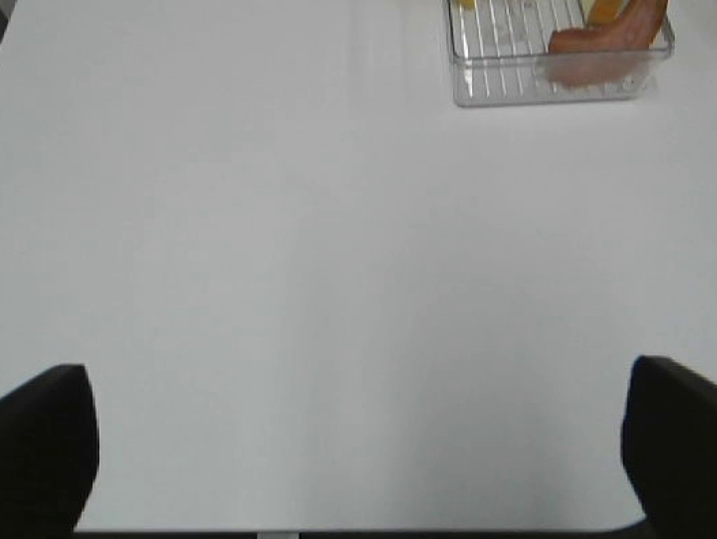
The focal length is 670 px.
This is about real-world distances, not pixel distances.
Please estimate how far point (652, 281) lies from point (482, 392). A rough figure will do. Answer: 12 centimetres
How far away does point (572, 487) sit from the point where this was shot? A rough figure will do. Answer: 33 centimetres
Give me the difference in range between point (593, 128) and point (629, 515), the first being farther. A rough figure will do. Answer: 10 centimetres
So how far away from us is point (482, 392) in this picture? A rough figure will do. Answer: 36 centimetres
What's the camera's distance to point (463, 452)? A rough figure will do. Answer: 34 centimetres
